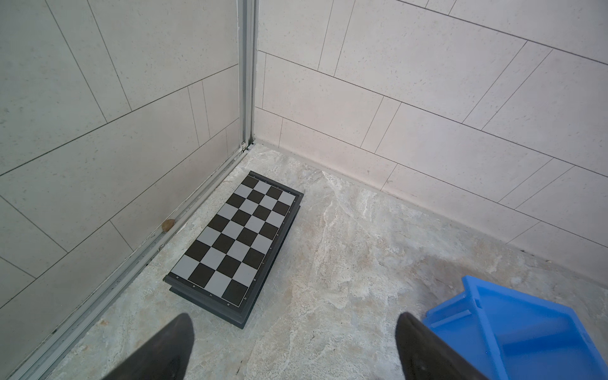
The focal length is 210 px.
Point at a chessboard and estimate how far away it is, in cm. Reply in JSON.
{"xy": [218, 275], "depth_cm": 29.9}
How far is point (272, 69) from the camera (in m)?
0.472
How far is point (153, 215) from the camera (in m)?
0.391
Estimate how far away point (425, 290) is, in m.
0.374
